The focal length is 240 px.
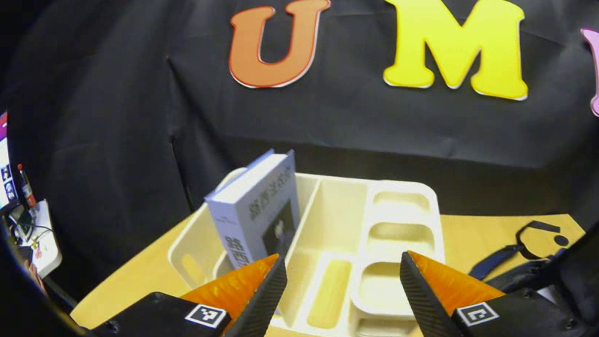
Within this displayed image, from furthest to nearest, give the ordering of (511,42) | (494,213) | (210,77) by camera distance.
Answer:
(210,77) > (494,213) > (511,42)

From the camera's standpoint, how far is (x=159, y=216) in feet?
2.42

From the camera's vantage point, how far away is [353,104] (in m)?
0.50

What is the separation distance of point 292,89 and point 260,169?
0.35 metres

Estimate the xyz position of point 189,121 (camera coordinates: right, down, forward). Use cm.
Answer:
(-38.3, -17.1, 70.9)

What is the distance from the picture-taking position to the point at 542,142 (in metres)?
0.31

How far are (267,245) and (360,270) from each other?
0.11 m

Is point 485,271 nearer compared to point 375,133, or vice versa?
point 485,271

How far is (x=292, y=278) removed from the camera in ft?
0.88

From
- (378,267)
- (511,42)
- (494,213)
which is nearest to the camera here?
(378,267)

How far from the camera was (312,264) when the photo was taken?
0.36m

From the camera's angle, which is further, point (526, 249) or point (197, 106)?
point (197, 106)

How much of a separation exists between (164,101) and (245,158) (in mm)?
395

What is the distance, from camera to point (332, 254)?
403mm

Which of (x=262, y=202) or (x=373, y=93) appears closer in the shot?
(x=262, y=202)

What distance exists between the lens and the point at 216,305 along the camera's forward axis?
0.08 m

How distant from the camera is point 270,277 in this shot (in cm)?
11.4

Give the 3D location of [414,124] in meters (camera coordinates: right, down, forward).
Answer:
(0.248, -0.110, 0.451)

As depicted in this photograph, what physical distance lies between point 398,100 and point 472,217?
0.38 meters

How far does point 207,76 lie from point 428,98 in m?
0.61

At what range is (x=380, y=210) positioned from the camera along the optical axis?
11.25 inches

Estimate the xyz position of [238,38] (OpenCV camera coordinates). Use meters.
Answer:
(-0.197, -0.408, 0.544)

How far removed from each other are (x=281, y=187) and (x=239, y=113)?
0.40 meters
